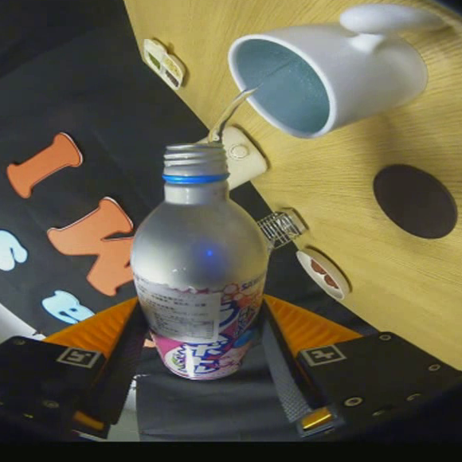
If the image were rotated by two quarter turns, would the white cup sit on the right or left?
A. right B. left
B.
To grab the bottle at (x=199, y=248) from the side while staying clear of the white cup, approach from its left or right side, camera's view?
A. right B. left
B.
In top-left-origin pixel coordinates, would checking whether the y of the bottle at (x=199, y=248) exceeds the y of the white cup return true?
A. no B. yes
B.
